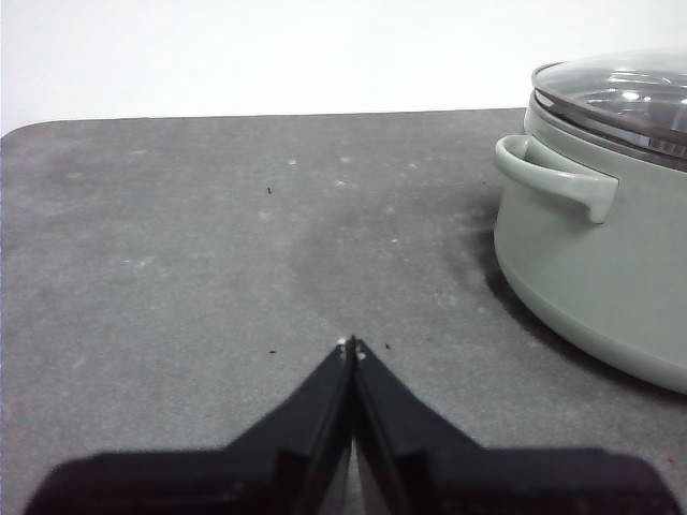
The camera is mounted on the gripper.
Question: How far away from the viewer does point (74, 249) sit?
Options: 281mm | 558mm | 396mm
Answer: 396mm

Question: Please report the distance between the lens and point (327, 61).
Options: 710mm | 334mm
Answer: 710mm

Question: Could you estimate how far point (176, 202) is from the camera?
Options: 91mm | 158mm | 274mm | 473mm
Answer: 473mm

